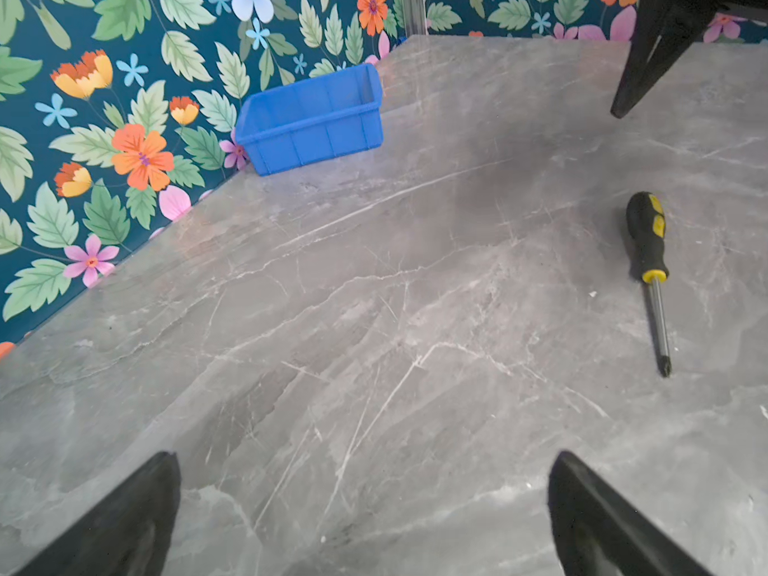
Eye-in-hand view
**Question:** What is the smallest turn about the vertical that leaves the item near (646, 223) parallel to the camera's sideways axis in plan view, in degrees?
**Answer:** 77

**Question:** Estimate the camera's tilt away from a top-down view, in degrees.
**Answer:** 42

